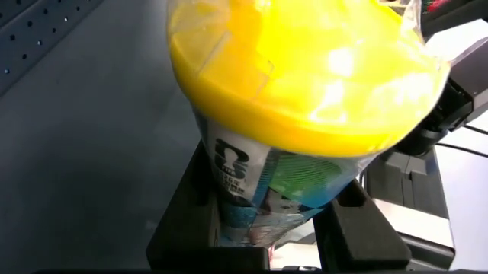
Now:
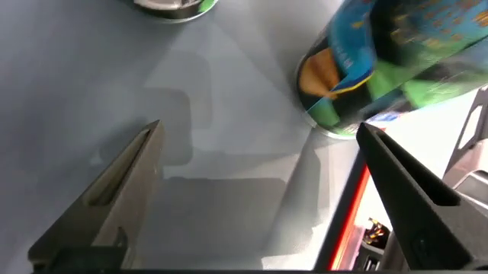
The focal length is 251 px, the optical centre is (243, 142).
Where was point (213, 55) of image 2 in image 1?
[141, 211]
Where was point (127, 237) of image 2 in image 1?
on the gripper
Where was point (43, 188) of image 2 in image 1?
out of view
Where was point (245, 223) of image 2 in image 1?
out of view
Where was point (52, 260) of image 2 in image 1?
on the gripper
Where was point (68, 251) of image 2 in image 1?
on the gripper
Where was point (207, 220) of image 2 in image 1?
out of view
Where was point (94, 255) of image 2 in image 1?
on the gripper
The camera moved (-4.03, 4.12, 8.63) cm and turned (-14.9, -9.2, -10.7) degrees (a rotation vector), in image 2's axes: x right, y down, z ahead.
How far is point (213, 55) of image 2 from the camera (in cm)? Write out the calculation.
Same point in image 1: (141, 211)
Lens distortion: small
Without the rotation = (141, 211) rotated by (14.9, 9.2, 10.7) degrees = (183, 128)
Parallax in y = 128 - 55 = 73 px
Pixels from centre = 128 - 142 = -14 px
Depth = (focal length * move down - pixels from centre * move ahead) / parallax = (251 * 4.12 - (-14) * 8.63) / 73 = (1034.12 - (-120.82)) / 73 = 1154.94 / 73 = 15.8 cm
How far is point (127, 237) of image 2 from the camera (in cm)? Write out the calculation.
Same point in image 1: it moves with the camera, so can't triangulate
Estimated depth: about 8.4 cm
